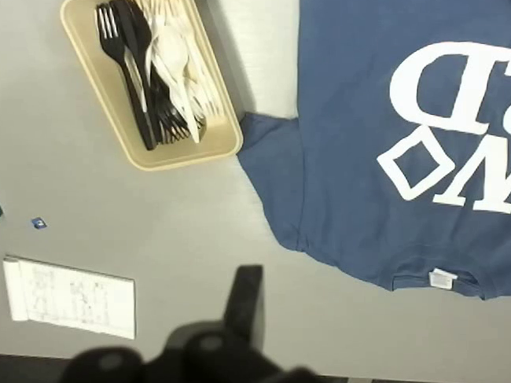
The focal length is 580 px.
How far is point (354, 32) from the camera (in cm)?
64.9
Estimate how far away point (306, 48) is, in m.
0.664
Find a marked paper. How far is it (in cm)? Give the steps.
Pixel: (70, 296)
Opposite edges: (5, 287), (135, 308)
Apparent span = sqrt((135 - 5)**2 + (308 - 287)**2) = 132 px
Actual span ~ 21.7 cm
Depth = focal length * actual span / apparent span = 580 * 21.7 / 132 = 95.3 cm
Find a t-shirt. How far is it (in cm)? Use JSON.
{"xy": [483, 114], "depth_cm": 68.3}
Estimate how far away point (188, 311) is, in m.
0.943
